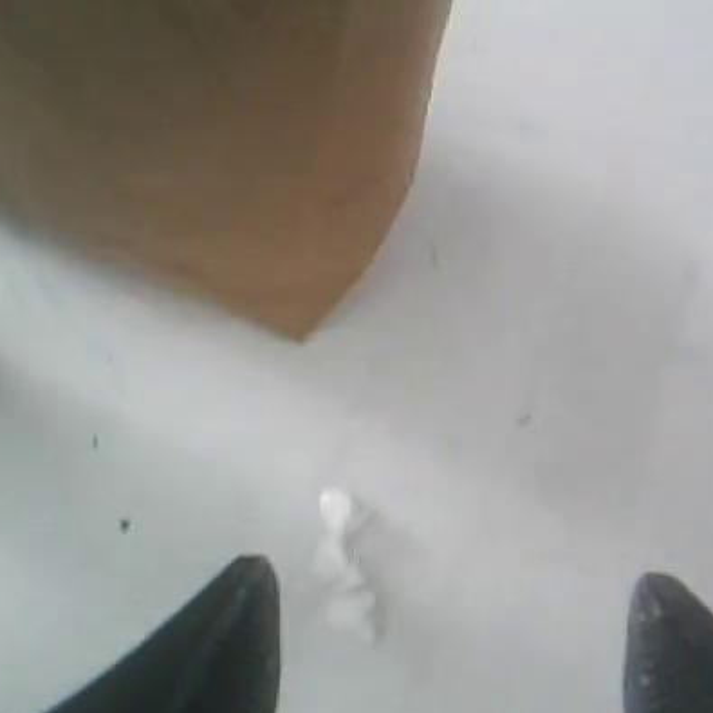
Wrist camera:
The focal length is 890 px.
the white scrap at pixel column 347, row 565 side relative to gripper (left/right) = left
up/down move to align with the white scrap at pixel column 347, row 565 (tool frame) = 14.6 cm down
